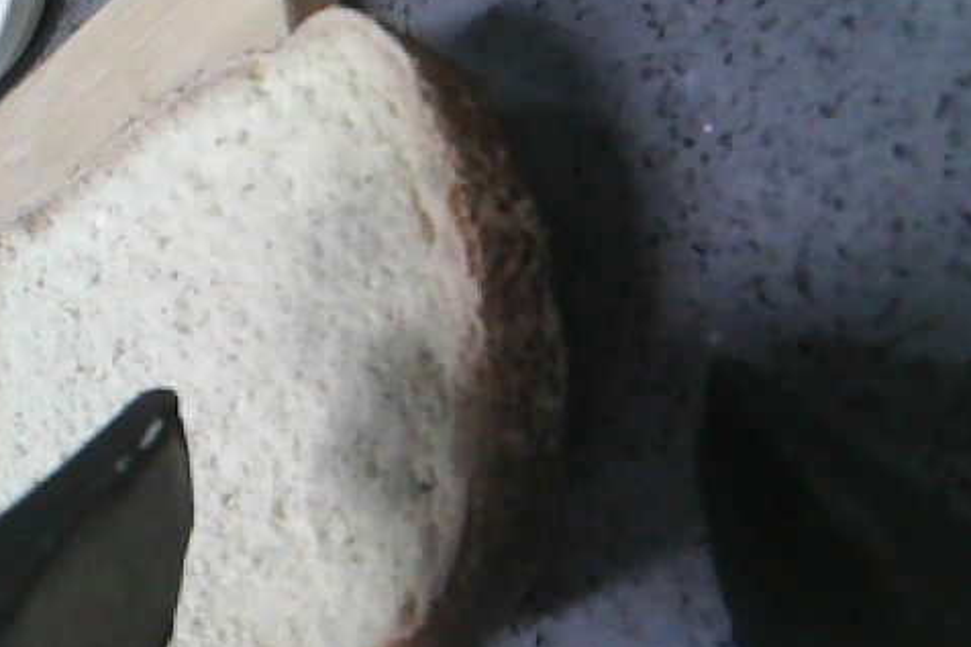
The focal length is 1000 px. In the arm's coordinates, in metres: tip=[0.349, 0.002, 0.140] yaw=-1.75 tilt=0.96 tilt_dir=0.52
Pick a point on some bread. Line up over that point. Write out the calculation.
Bread: at (300, 250)
Where the gripper would land: (508, 454)
Error right in the picture ~ -0.036 m
Error up in the picture ~ 0.031 m
Picture right, in the arm's axes = (cos(yaw), sin(yaw)) = (cos(-1.75), sin(-1.75)) = (-0.178, -0.984)
Picture up, in the arm's axes = (-sin(yaw), cos(yaw)) = (0.984, -0.178)
Move = error right * picture right + error up * picture up = -0.036 * (-0.178, -0.984) + 0.031 * (0.984, -0.178) = (0.037, 0.030) m
New position = tip + move = (0.349, 0.002) + (0.037, 0.030) = (0.386, 0.032) m
Distance to move = sqrt(0.037**2 + 0.030**2) = 0.048 m
Lined up already (within 0.02 m)? 0.048 >= 0.02, so no
